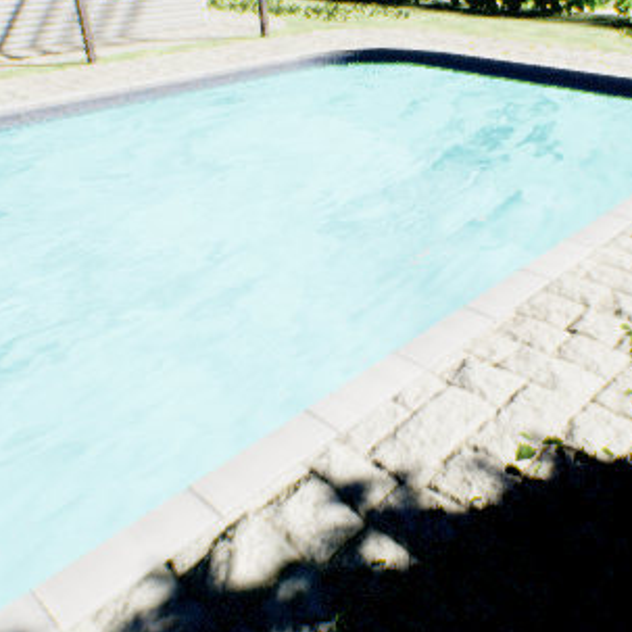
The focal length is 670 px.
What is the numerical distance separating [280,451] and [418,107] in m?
13.8

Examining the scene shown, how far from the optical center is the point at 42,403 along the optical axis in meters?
8.82

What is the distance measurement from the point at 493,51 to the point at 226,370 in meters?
10.6

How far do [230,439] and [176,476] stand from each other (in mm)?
746

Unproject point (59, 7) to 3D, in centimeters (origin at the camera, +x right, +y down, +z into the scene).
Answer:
(-637, -788, 1737)

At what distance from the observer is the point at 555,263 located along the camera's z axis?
225 inches

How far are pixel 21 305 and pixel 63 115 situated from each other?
3.68 metres

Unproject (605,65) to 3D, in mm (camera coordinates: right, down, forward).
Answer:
(6228, -5375, 13154)

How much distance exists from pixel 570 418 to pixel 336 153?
13.8 m

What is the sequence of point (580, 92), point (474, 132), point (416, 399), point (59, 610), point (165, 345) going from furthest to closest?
point (474, 132) → point (580, 92) → point (165, 345) → point (416, 399) → point (59, 610)

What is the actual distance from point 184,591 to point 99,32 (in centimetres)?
1803

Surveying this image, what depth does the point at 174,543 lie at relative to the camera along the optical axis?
11.7 feet

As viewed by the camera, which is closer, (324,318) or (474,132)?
(324,318)

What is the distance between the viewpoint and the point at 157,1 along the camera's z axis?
1887 centimetres

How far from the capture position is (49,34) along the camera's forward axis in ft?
57.3

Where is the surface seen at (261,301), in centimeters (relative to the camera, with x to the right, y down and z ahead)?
(-79, -28, 1093)

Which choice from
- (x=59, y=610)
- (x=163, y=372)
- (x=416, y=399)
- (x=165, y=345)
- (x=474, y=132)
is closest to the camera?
(x=59, y=610)

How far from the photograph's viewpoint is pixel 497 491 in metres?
3.65

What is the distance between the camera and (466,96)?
49.3ft

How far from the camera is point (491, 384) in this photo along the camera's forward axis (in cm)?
443

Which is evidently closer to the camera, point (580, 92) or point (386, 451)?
point (386, 451)

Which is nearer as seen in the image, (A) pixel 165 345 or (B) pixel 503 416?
(B) pixel 503 416

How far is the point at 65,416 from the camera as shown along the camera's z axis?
8585 mm
